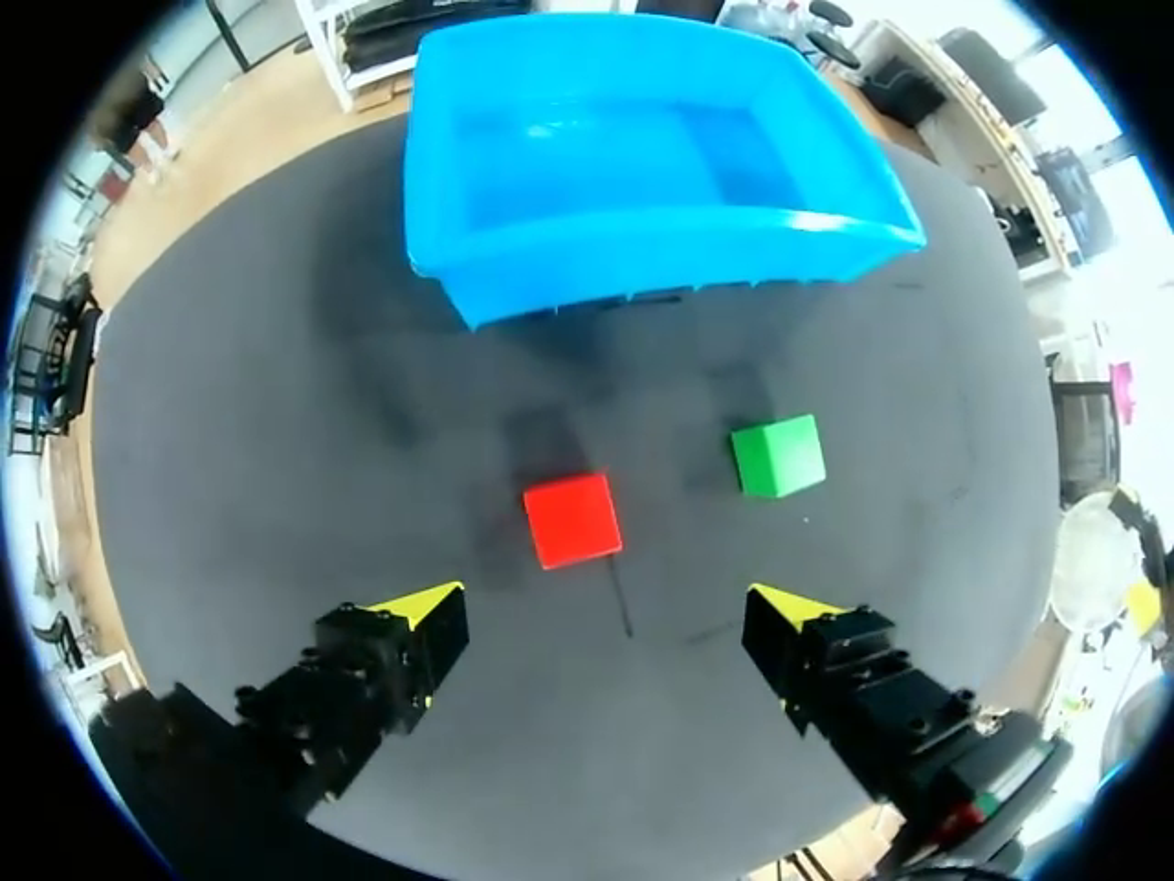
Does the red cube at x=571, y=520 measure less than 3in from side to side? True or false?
true

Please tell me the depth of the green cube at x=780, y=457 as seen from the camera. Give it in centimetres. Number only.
14.5

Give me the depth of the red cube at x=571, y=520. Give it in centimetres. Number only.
13.3

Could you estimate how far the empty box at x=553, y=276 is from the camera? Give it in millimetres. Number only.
125

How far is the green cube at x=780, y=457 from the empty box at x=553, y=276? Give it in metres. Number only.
0.112

